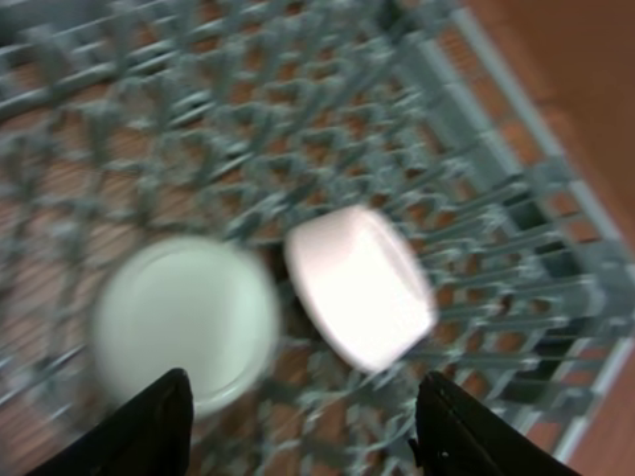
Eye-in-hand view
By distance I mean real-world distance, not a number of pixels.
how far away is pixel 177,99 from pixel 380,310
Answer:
8.6 inches
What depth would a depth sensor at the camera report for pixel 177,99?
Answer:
12.9 inches
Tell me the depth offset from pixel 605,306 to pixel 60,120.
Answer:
-4.8 inches
